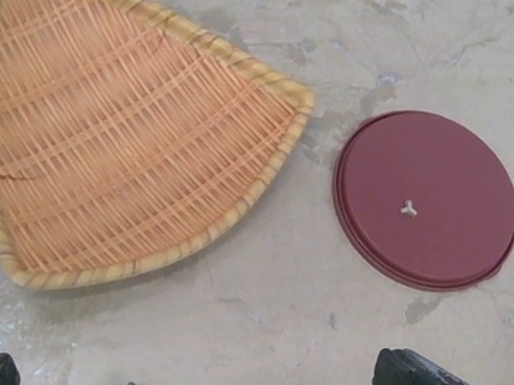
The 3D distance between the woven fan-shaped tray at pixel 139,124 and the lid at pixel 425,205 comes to 21.3 centimetres.
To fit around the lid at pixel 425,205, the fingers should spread 14.1 centimetres.
